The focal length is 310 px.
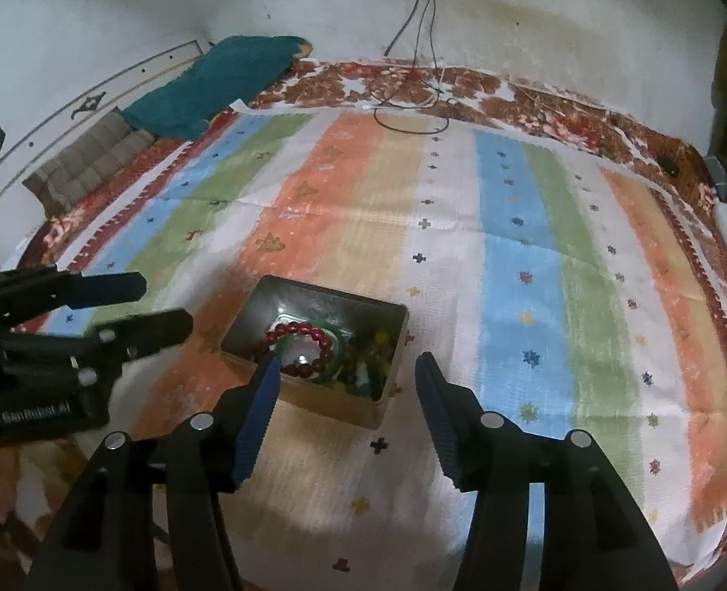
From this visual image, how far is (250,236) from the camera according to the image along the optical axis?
40.7cm

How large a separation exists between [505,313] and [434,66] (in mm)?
896

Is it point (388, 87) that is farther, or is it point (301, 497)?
point (388, 87)

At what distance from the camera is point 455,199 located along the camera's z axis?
0.45m

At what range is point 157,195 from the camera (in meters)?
0.50

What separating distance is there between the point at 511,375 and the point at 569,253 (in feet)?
0.77

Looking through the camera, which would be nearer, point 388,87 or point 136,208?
point 136,208

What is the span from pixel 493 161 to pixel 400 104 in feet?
1.08

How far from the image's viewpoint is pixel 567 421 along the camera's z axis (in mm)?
245

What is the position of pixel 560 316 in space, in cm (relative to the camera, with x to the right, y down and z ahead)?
(23.9, 2.6, 32.4)

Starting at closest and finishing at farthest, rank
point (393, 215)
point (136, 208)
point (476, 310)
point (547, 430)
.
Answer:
point (547, 430), point (476, 310), point (393, 215), point (136, 208)

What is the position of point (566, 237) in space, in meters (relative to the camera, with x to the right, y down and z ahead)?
(0.316, -0.086, 0.405)

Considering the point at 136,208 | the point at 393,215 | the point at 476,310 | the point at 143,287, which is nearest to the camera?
the point at 143,287

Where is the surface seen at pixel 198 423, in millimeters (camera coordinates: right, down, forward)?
(-46, 37, 74)

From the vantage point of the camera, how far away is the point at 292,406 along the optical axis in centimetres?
26.9

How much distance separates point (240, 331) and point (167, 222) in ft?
1.06

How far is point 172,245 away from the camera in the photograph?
406mm

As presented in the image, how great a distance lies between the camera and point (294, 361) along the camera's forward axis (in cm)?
29.4

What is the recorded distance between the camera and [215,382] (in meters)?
0.28

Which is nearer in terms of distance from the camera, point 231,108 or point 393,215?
point 393,215

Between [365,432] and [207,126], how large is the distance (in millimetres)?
803

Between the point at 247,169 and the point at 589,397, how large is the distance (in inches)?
25.02

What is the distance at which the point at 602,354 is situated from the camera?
0.29m
